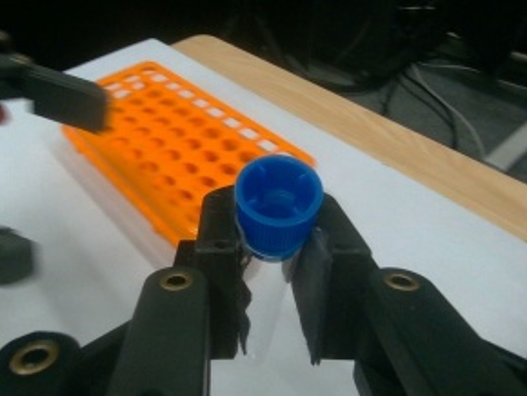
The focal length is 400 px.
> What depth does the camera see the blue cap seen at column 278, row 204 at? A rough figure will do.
9 cm
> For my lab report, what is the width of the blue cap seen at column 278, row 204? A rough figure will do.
2 cm
